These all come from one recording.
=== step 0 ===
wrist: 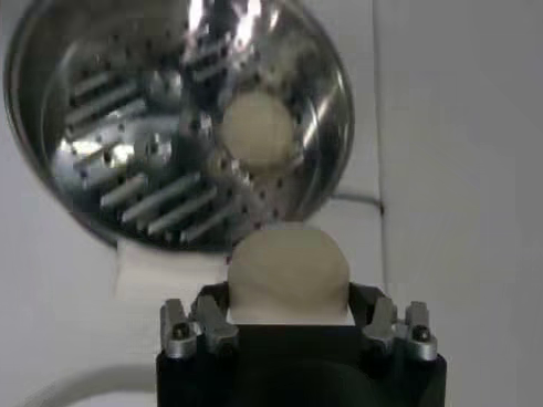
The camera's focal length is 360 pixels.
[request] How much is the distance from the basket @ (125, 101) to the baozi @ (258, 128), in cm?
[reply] about 14.1 centimeters
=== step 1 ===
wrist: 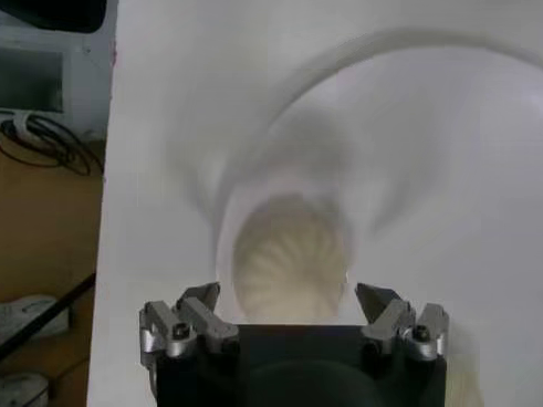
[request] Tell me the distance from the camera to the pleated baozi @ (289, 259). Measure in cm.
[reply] about 25.5 centimeters
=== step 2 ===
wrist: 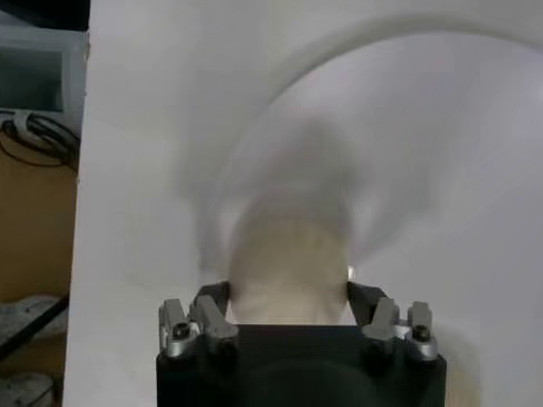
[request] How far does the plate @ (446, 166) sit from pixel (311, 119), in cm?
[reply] about 10.0 centimeters
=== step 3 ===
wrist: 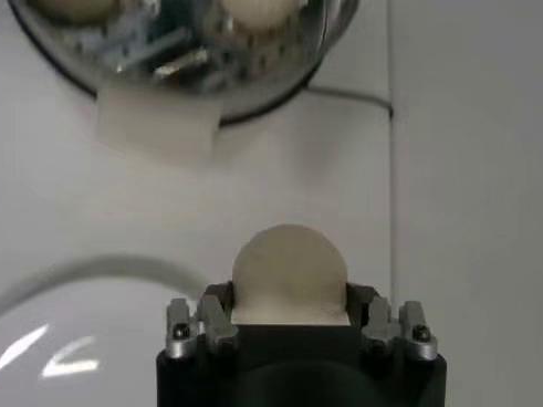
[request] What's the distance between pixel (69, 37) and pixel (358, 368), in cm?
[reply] about 32.8 centimeters
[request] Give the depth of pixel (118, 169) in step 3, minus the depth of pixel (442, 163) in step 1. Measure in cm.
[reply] 16.0 centimeters
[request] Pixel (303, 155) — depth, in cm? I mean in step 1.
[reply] about 26.1 centimeters
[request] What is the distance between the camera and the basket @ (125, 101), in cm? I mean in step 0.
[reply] about 37.2 centimeters
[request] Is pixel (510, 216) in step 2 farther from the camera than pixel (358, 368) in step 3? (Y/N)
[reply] Y
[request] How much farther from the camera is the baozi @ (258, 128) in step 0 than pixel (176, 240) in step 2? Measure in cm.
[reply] 10.5 centimeters
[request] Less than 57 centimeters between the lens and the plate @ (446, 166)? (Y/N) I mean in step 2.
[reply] Y
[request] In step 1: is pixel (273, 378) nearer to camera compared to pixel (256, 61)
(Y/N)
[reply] Y
